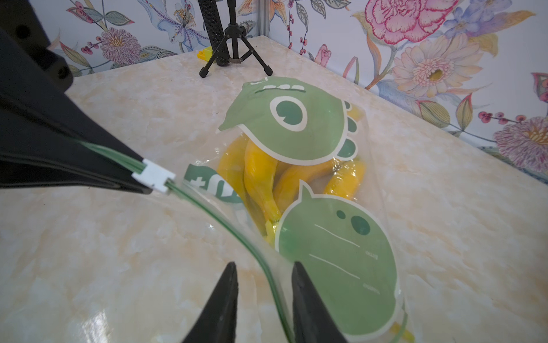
For this image, determine the depth of point 77,278. [centimeters] No need to be exact. Just the number.
20
How far off is point 392,42 from whoever took this picture (centimeters)? No need to be exact. Just the number.
42
Using depth, how far is point 381,130 from point 89,54 (centimeters)? No need to be exact. Just the number.
72
Which is at less depth: point 89,54 or point 114,290?
point 114,290
